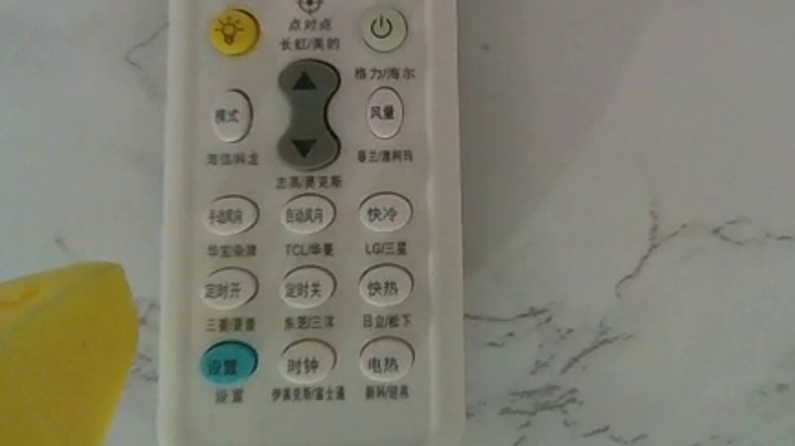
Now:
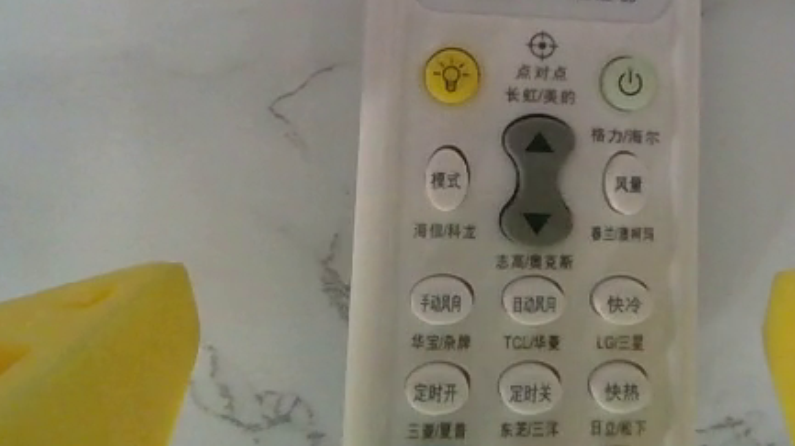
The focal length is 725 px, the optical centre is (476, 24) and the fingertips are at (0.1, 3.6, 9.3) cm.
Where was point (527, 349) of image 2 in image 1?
[305, 255]
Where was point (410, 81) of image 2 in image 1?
[200, 38]
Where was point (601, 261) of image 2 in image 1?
[367, 179]
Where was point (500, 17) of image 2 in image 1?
out of view
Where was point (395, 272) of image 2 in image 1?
[192, 194]
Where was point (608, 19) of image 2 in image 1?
out of view
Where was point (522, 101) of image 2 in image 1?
[294, 49]
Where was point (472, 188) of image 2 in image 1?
[254, 122]
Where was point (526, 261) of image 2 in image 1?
[301, 182]
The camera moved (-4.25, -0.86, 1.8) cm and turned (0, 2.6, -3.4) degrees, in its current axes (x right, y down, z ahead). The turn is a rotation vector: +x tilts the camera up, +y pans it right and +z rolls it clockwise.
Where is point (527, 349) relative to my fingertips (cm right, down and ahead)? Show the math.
Same point in image 1: (305, 255)
Lens distortion: small
Without the rotation = (305, 255) rotated by (0, -2.6, 3.4) degrees = (256, 246)
Disparity in x = 256 - 527 = -271 px
Pixels from centre = 256 - 476 = -220 px
Depth = (focal length * move right - pixels from centre * move ahead) / disparity = (725 * (-4.25) - (-220) * 1.8) / (-271) = (-3081.25 - (-396)) / (-271) = -2685.25 / (-271) = 9.9 cm
Right of the camera = (x - centre x) * depth / focal length = (527 - 476) * 9.9 / 725 = 0.7 cm
Down from the camera = (y - centre y) * depth / focal length = (349 - 24) * 9.9 / 725 = 4.4 cm
Offset = (right, down, depth) - fingertips = (0.7, 4.4, 9.9) - (0.1, 3.6, 9.3) = (0.6, 0.8, 0.6) cm
Between the fingers? maybe
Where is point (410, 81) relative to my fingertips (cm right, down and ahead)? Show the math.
Same point in image 1: (200, 38)
Lens distortion: small
Without the rotation = (200, 38) rotated by (0, -2.6, 3.4) degrees = (161, 21)
Disparity in x = 161 - 410 = -249 px
Pixels from centre = 161 - 476 = -315 px
Depth = (focal length * move right - pixels from centre * move ahead) / disparity = (725 * (-4.25) - (-315) * 1.8) / (-249) = (-3081.25 - (-567)) / (-249) = -2514.25 / (-249) = 10.1 cm
Right of the camera = (x - centre x) * depth / focal length = (410 - 476) * 10.1 / 725 = -0.9 cm
Down from the camera = (y - centre y) * depth / focal length = (81 - 24) * 10.1 / 725 = 0.8 cm
Offset = (right, down, depth) - fingertips = (-0.9, 0.8, 10.1) - (0.1, 3.6, 9.3) = (-1.0, -2.8, 0.8) cm
Between the fingers? no
